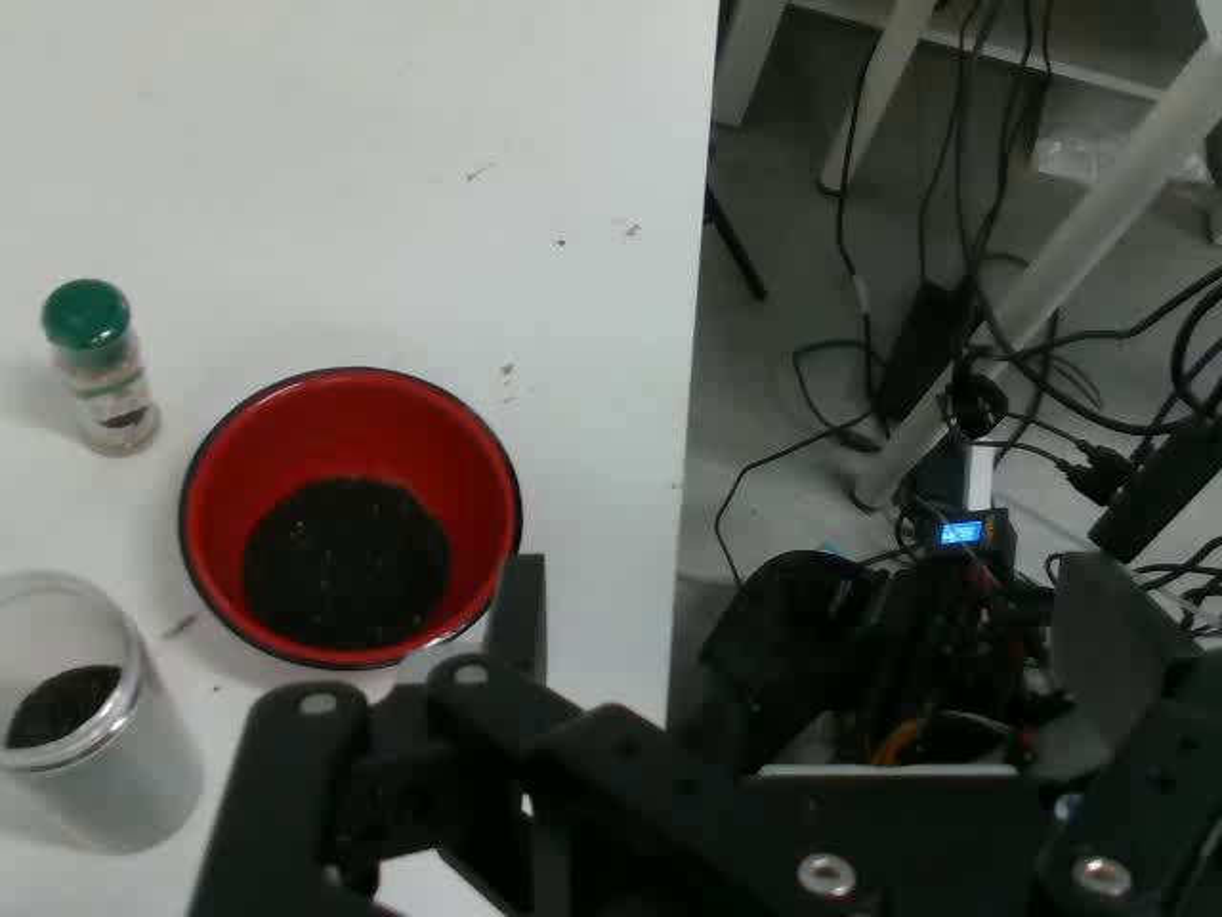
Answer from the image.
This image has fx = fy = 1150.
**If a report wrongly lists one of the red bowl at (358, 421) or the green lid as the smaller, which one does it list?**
The red bowl.

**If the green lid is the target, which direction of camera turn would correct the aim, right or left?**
Left.

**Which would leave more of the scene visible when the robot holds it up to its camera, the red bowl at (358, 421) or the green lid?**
The green lid.

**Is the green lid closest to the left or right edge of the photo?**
Left.

